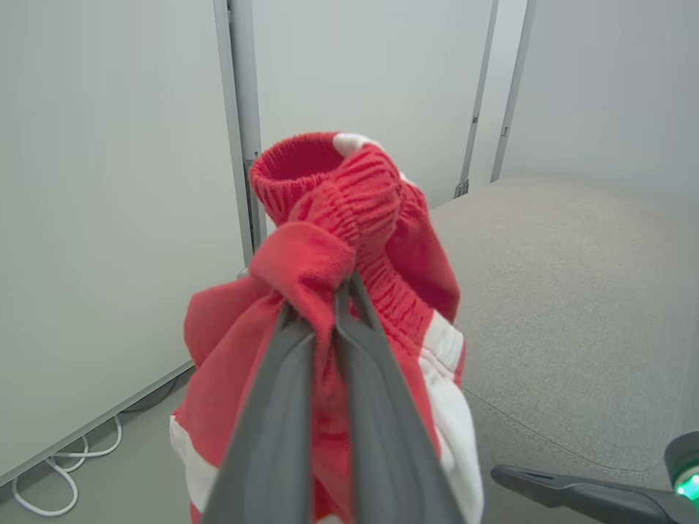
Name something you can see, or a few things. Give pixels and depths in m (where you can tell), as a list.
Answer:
- grey seat (565, 291): 0.548 m
- red shorts (325, 211)

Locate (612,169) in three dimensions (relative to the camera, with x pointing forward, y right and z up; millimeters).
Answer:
(1163, 872, 305)

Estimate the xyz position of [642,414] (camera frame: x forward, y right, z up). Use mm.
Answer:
(385, 319, -166)

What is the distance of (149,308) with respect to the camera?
26.59 inches

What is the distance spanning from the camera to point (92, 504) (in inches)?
23.69

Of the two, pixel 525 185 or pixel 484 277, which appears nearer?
pixel 484 277

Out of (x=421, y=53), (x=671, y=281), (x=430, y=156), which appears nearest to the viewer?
(x=671, y=281)

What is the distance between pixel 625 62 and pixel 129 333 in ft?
4.916

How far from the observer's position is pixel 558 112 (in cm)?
121.8

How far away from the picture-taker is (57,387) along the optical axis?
0.586m

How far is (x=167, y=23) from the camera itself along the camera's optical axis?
527 millimetres

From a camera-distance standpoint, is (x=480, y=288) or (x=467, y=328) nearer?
(x=467, y=328)

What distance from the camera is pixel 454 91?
1.240 meters

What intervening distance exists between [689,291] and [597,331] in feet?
0.911

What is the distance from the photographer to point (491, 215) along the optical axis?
0.799 meters

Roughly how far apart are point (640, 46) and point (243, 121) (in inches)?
45.50

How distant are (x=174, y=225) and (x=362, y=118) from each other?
56.6 centimetres

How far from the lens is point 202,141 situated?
644mm
